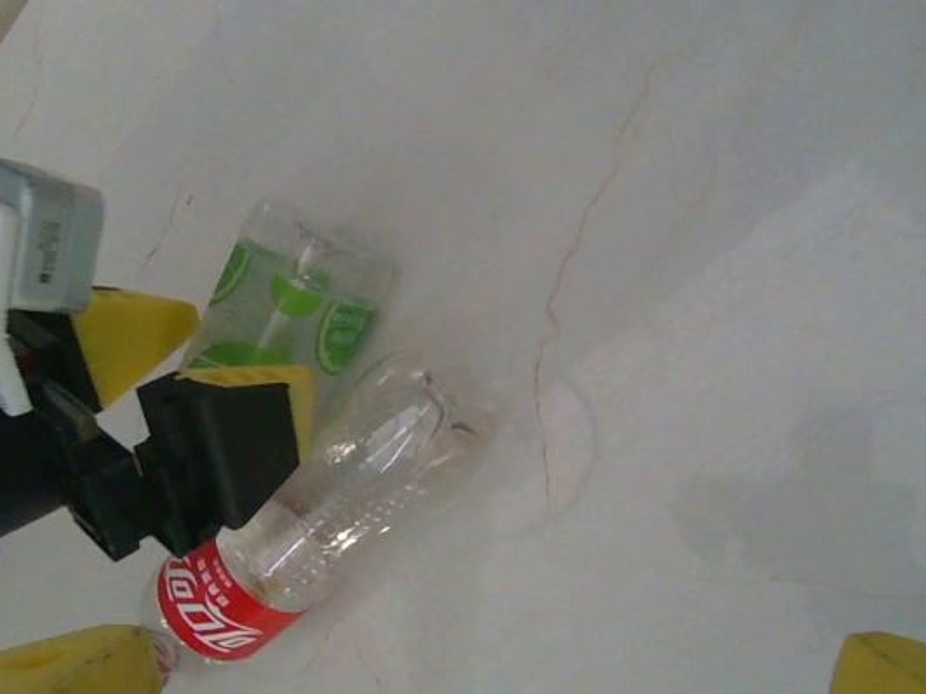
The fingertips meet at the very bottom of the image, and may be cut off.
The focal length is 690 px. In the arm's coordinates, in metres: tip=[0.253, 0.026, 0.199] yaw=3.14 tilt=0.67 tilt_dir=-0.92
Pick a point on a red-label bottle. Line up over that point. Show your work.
Red-label bottle: pixel (321, 513)
Spot straight below the gripper: (703, 526)
Error right in the image: about -0.147 m
Error up in the image: about 0.002 m
Image right, in the arm's axes = (cos(yaw), sin(yaw)) = (cos(3.14), sin(3.14)) = (-1.000, 0.002)
Image up, in the arm's axes = (-sin(yaw), cos(yaw)) = (-0.002, -1.000)
Move = error right * image right + error up * image up = -0.147 * (-1.000, 0.002) + 0.002 * (-0.002, -1.000) = (0.147, -0.002) m
Target = tip + move = (0.253, 0.026) + (0.147, -0.002) = (0.400, 0.024) m
Distance to move = sqrt(0.147^2 + (-0.002)^2) = 0.147 m
Lined up before the move (within 0.02 m)? 0.147 >= 0.02, so no
